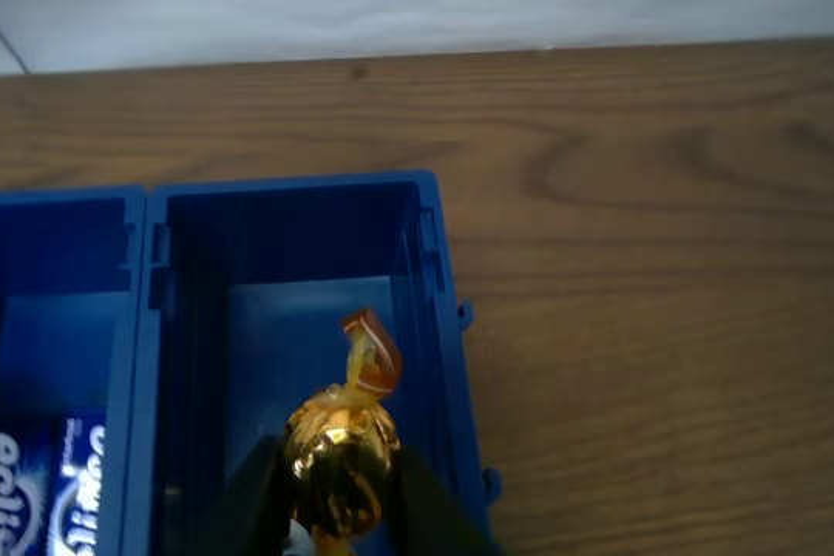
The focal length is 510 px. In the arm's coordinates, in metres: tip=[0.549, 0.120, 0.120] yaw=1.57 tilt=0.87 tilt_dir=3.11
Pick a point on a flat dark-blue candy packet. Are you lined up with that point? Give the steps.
Flat dark-blue candy packet: at (11, 479)
Going straight down, the gripper lands at: (357, 438)
Error right in the picture ≈ -0.121 m
Error up in the picture ≈ -0.010 m
Picture right, in the arm's axes = (cos(yaw), sin(yaw)) = (cos(1.57), sin(1.57)) = (0.001, 1.000)
Picture up, in the arm's axes = (-sin(yaw), cos(yaw)) = (-1.000, 0.001)
Move = error right × picture right + error up × picture up = -0.121 × (0.001, 1.000) + (-0.010) × (-1.000, 0.001) = (0.010, -0.121) m
New position = tip + move = (0.549, 0.120) + (0.010, -0.121) = (0.559, -0.001) m
Distance to move = √(0.010² + (-0.121)²) = 0.121 m
Lined up (within 0.02 m)? 0.121 ≥ 0.02, so no
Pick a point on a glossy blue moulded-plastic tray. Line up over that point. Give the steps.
Glossy blue moulded-plastic tray: at (150, 309)
Going straight down, the gripper lands at: (357, 438)
Error right in the picture ≈ -0.064 m
Error up in the picture ≈ 0.041 m
Picture right, in the arm's axes = (cos(yaw), sin(yaw)) = (cos(1.57), sin(1.57)) = (0.001, 1.000)
Picture up, in the arm's axes = (-sin(yaw), cos(yaw)) = (-1.000, 0.001)
Move = error right × picture right + error up × picture up = -0.064 × (0.001, 1.000) + 0.041 × (-1.000, 0.001) = (-0.041, -0.064) m
New position = tip + move = (0.549, 0.120) + (-0.041, -0.064) = (0.508, 0.056) m
Distance to move = √((-0.041)² + (-0.064)²) = 0.076 m
Already lined up (within 0.02 m)? 0.076 ≥ 0.02, so no
